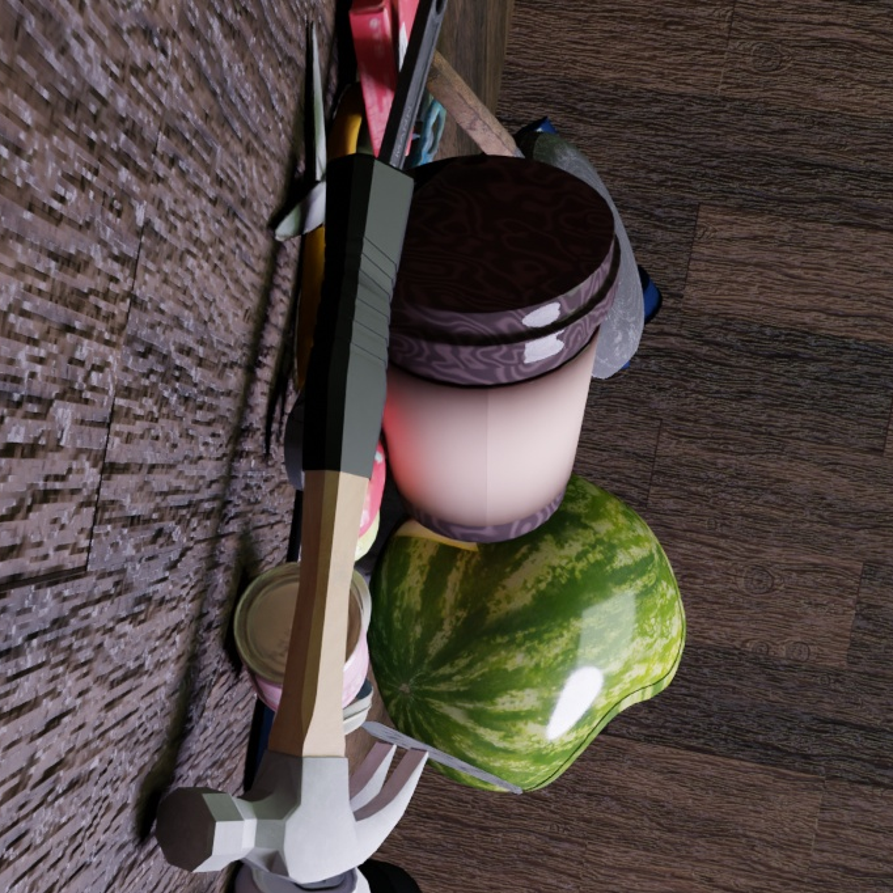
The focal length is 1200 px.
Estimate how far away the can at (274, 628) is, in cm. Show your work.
Opposite edges: (275, 566), (275, 711)
Physical size across the line of sight ≈ 7.6 cm
Size in pixels = 711 − 566 = 145 px
Distance = focal length × physical size / size in pixels = 1200 × 7.6 / 145 = 62.9 cm
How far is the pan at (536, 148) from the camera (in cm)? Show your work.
Opposite edges: (438, 52), (619, 371)
Physical size across the line of sight ≈ 26.9 cm
Size in pixels = √((619 − 438)² + (371 − 52)²) = 367 px
Distance = focal length × physical size / size in pixels = 1200 × 26.9 / 367 = 88.0 cm
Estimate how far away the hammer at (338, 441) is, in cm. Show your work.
Opposite edges: (407, 173), (223, 867)
Physical size across the line of sight ≈ 33.1 cm
Size in pixels = √((407 − 223)² + (867 − 173)²) = 718 px
Distance = focal length × physical size / size in pixels = 1200 × 33.1 / 718 = 55.3 cm
